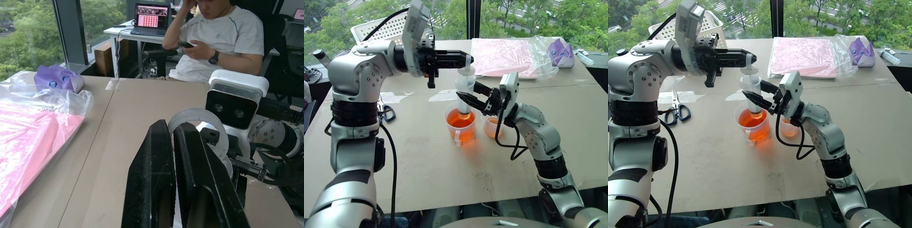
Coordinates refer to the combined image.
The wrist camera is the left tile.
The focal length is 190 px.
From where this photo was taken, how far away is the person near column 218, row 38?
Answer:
About 98.6 centimetres from the camera.
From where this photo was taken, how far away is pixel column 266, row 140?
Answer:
About 25.7 centimetres from the camera.
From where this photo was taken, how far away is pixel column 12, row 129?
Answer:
About 38.2 centimetres from the camera.
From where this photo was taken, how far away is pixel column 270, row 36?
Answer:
About 97.4 centimetres from the camera.
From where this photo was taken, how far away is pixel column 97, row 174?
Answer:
About 33.6 centimetres from the camera.
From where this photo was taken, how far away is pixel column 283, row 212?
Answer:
About 30.3 centimetres from the camera.
